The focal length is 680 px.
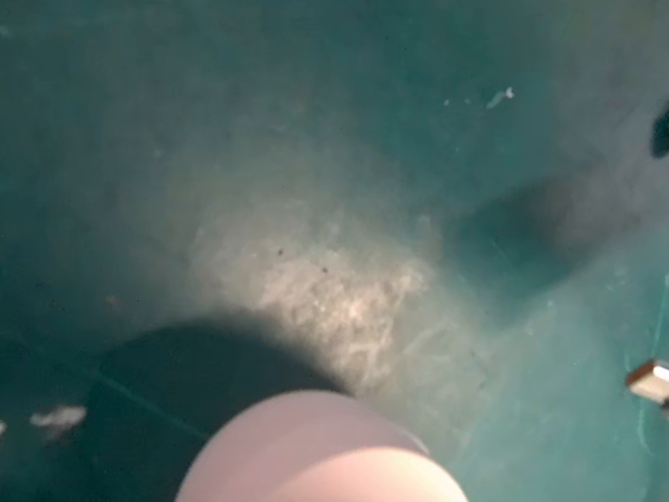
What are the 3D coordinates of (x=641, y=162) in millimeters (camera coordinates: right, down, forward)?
(55, -15, 123)

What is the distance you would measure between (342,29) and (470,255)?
1.59 inches

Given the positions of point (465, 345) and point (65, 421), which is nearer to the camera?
point (65, 421)

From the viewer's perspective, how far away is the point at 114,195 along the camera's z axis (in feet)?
0.279

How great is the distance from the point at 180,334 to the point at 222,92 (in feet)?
0.102

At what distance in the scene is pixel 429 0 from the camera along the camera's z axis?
0.319ft

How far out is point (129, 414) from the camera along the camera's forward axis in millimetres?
93

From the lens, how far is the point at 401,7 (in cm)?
9.5

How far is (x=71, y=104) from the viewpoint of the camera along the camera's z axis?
0.263 ft

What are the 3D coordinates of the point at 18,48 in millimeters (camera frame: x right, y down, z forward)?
(-37, -22, 76)

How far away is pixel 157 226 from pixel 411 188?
0.126 feet

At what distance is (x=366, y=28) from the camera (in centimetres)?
9.4

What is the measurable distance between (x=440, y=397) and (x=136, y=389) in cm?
5.0

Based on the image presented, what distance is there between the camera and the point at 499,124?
108 mm

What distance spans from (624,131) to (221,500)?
0.288ft

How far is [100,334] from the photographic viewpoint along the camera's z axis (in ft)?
0.291

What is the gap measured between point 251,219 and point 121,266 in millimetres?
18

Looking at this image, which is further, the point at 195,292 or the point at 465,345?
the point at 465,345

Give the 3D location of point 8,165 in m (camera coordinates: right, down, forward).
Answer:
(-0.039, -0.010, 0.079)

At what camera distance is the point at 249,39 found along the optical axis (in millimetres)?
87

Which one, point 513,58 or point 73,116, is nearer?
point 73,116
